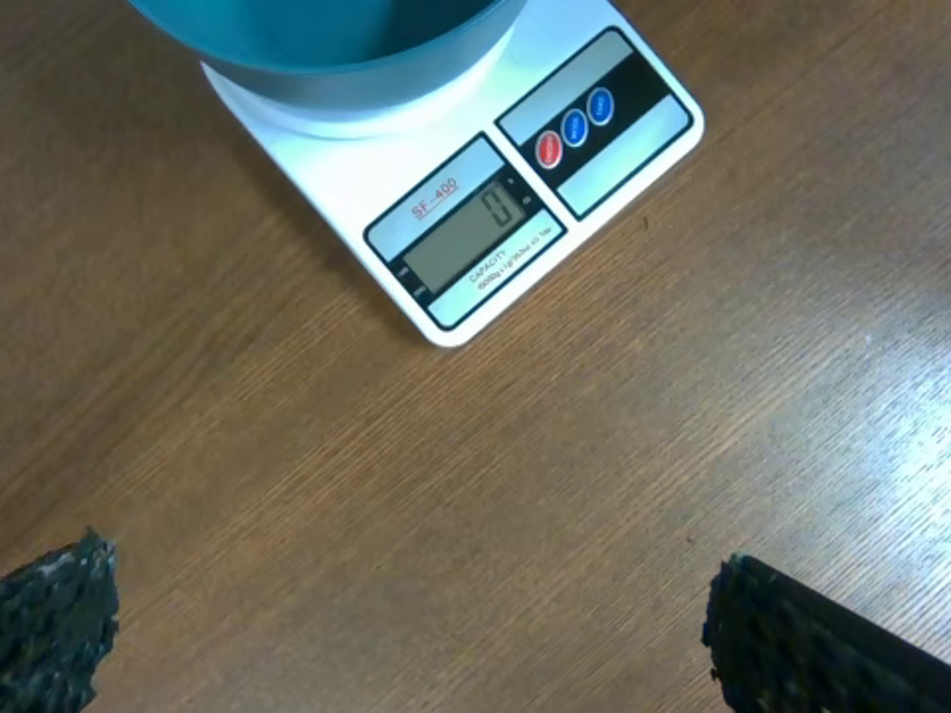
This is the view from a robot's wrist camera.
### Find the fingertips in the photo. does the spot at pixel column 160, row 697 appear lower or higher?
The spot at pixel column 160, row 697 is lower in the photo.

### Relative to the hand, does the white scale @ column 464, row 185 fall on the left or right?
right

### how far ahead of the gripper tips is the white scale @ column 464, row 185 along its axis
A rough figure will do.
About 20 centimeters along the axis.

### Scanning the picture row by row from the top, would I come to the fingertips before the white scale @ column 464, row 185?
No.

